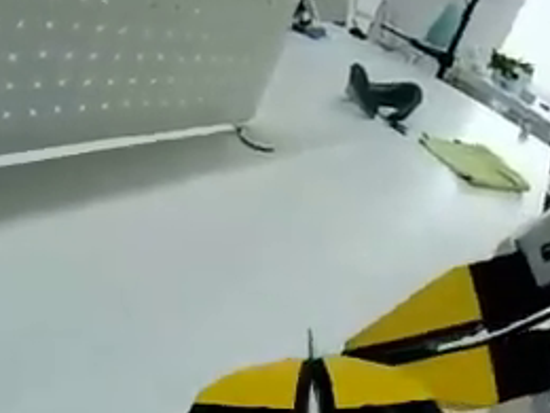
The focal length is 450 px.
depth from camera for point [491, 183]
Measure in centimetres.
80.3 centimetres, roughly.
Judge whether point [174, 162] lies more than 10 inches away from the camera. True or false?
true
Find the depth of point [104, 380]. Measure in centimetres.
About 23.6 centimetres.
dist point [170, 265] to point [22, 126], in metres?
~0.176 metres
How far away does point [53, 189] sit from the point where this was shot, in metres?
Around 0.350 metres.
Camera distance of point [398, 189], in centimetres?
It's about 63.1 centimetres away.
